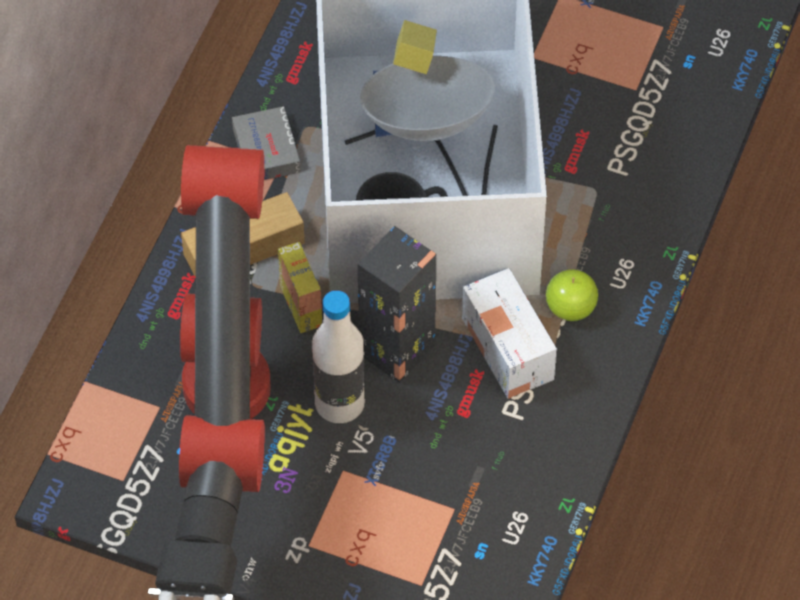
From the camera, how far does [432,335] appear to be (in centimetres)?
386.9

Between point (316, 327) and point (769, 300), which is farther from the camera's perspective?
point (769, 300)

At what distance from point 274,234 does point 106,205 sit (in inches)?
33.60

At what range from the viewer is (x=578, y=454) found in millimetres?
3818

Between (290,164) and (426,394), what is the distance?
1.200 feet

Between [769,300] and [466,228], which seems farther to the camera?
[769,300]

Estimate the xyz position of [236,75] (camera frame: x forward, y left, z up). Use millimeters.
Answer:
(4879, 252, 346)

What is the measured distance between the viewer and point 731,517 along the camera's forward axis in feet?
14.677

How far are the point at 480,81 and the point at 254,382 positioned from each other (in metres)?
0.482

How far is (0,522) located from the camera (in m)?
4.471

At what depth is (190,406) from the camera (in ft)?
12.593

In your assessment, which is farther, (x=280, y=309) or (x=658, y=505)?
(x=658, y=505)

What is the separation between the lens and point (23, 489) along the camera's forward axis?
4.498m

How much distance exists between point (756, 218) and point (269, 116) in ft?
3.251

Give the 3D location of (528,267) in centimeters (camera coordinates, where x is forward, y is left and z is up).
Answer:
(388.2, -15.7, 4.0)

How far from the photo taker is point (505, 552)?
12.298ft

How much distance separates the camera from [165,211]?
4.747 metres

